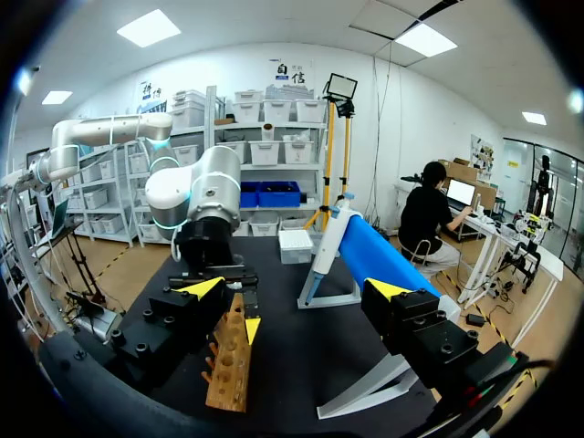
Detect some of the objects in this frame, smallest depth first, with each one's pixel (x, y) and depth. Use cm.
1. white storage bin: [296, 245]; 61.5 cm
2. white storage bin: [189, 114]; 156.0 cm
3. white storage bin: [138, 161]; 162.9 cm
4. white storage bin: [251, 95]; 165.2 cm
5. white storage bin: [308, 110]; 167.2 cm
6. white storage bin: [276, 110]; 168.7 cm
7. white storage bin: [245, 112]; 170.2 cm
8. white storage bin: [186, 155]; 170.3 cm
9. white storage bin: [263, 152]; 170.8 cm
10. white storage bin: [238, 147]; 175.9 cm
11. white storage bin: [295, 151]; 178.8 cm
12. blue storage bin: [248, 197]; 184.6 cm
13. blue storage bin: [271, 193]; 185.0 cm
14. white storage bin: [263, 224]; 204.3 cm
15. white storage bin: [243, 230]; 207.1 cm

